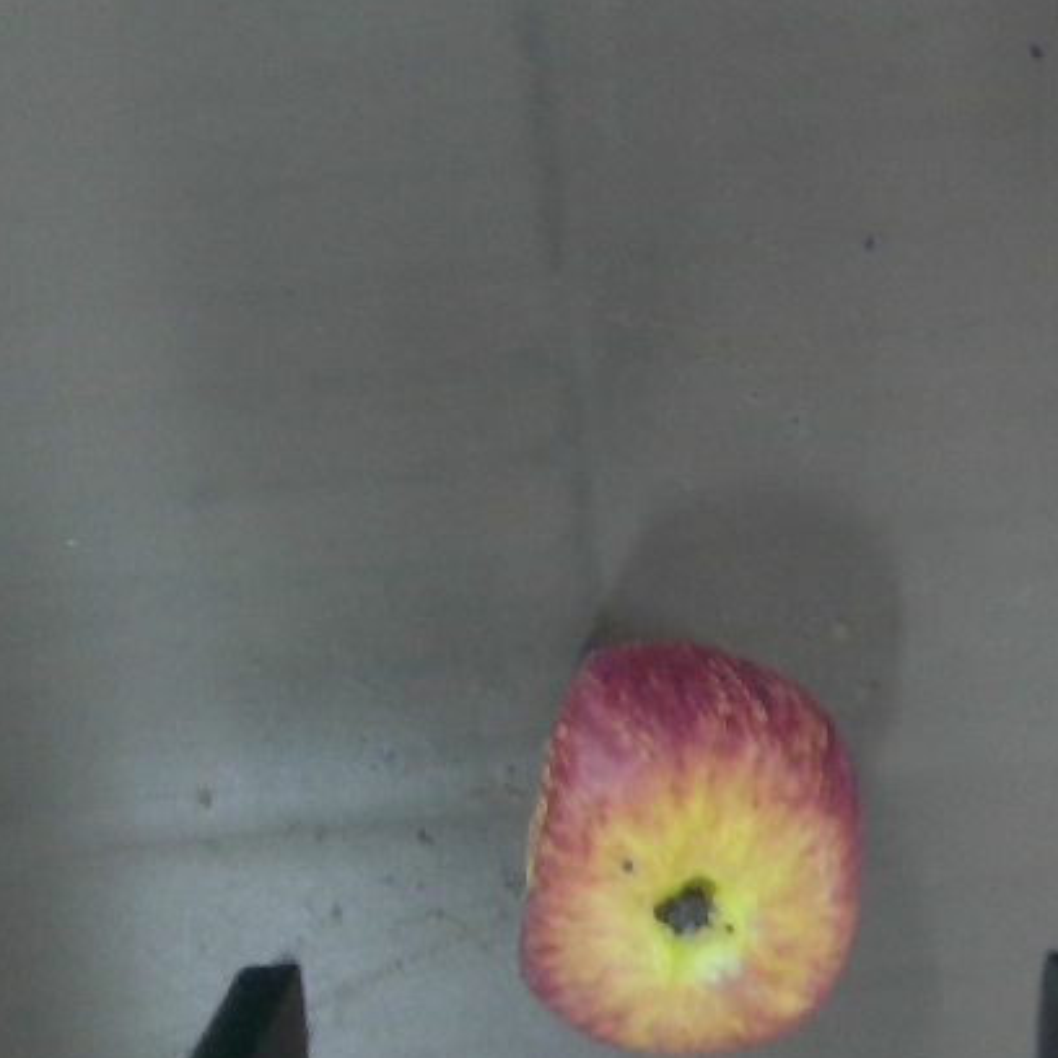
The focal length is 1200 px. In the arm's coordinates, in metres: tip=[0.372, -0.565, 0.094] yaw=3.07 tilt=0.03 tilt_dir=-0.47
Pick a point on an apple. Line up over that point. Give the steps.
Apple: pixel (693, 825)
Spot straight below the gripper: (659, 913)
Gap right in the picture ≈ 0.006 m
Gap up in the picture ≈ 0.013 m
Picture right, in the arm's axes = (cos(yaw), sin(yaw)) = (cos(3.07), sin(3.07)) = (-0.997, 0.072)
Picture up, in the arm's axes = (-sin(yaw), cos(yaw)) = (-0.072, -0.997)
Move = gap right · picture right + gap up · picture up = 0.006 · (-0.997, 0.072) + 0.013 · (-0.072, -0.997) = (-0.007, -0.013) m
New position = tip + move = (0.372, -0.565) + (-0.007, -0.013) = (0.365, -0.578) m
Distance to move = √((-0.007)² + (-0.013)²) = 0.015 m
Lined up to begin with (within 0.02 m)? 0.015 < 0.02, so yes
